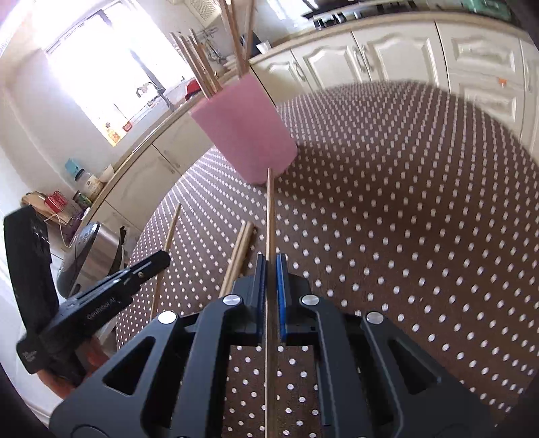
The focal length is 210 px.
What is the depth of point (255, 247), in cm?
18.1
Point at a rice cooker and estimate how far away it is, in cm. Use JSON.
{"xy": [103, 242], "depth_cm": 56.2}
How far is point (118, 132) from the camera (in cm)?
126.5
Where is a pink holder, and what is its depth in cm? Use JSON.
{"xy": [240, 119], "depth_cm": 18.5}
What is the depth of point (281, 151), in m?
0.22
